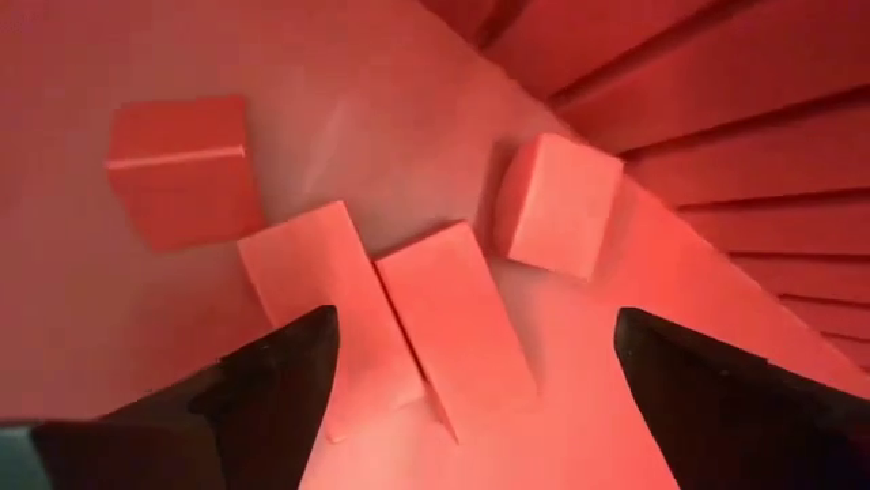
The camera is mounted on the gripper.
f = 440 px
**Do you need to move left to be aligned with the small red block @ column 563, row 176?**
Nope.

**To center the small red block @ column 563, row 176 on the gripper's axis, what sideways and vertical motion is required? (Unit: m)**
0.028 to the right, then 0.030 up

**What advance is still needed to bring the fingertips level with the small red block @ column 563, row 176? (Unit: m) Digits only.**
0.039

